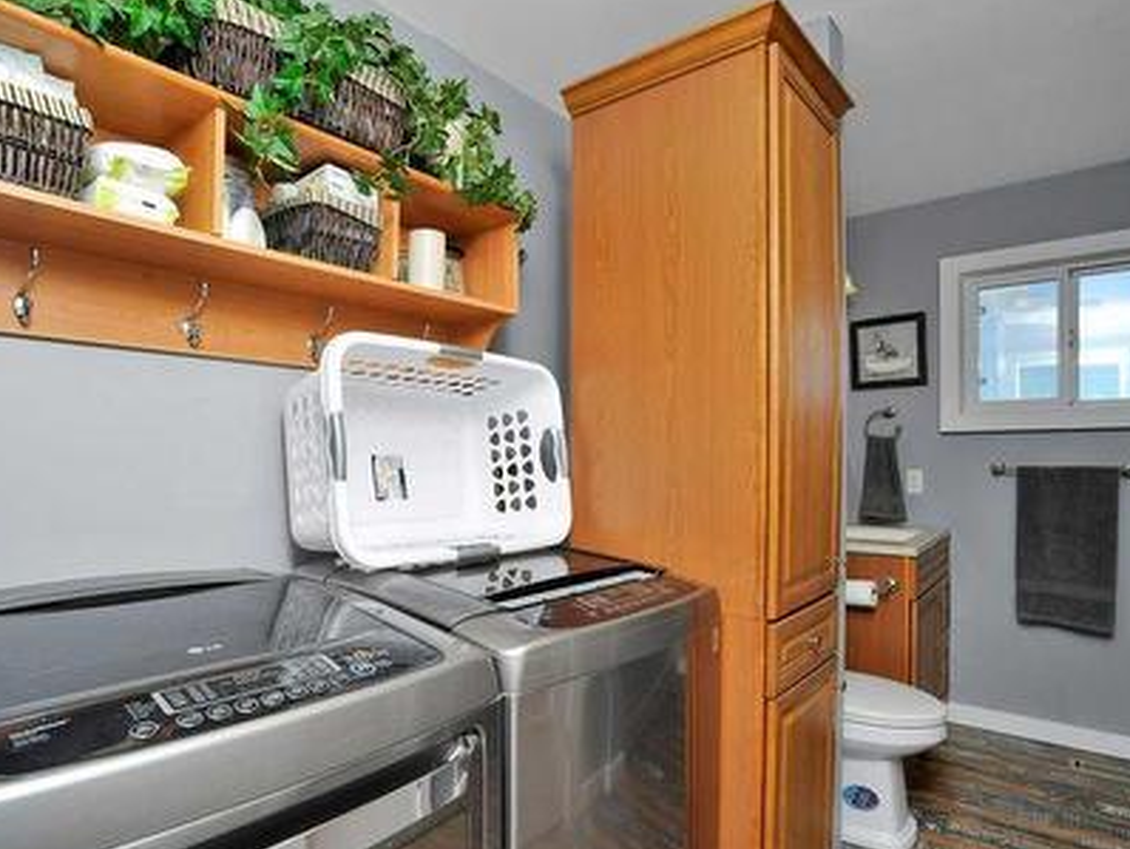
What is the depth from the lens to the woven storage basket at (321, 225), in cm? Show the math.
Edges: (263, 226), (380, 226)
Physical span across the view ≈ 22.0 cm
Span in pixels = 380 - 263 = 117 px
Focal length ≈ 650 px
Distance from the camera = focal length × physical span / span in pixels = 650 × 22.0 / 117 = 122.2 cm
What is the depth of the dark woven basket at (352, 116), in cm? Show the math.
Edges: (309, 107), (400, 146)
Physical span across the view ≈ 18.8 cm
Span in pixels = √((400 - 309)² + (146 - 107)²) = 99 px
Distance from the camera = focal length × physical span / span in pixels = 650 × 18.8 / 99 = 123.4 cm
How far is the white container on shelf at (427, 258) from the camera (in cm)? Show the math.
Edges: (427, 227), (427, 288)
Physical span across the view ≈ 13.4 cm
Span in pixels = 288 - 227 = 61 px
Distance from the camera = focal length × physical span / span in pixels = 650 × 13.4 / 61 = 142.8 cm
